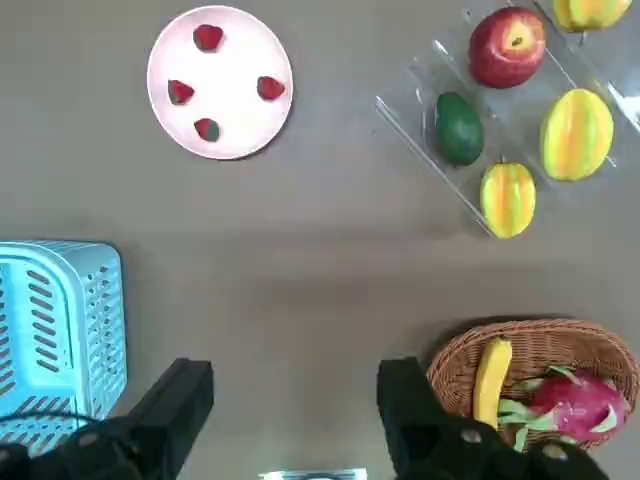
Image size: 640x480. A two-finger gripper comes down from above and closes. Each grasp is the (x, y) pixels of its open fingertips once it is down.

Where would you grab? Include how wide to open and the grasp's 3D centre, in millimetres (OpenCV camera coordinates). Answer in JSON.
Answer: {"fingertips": [[439, 163], [474, 104]], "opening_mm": 88, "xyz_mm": [179, -148, 517]}

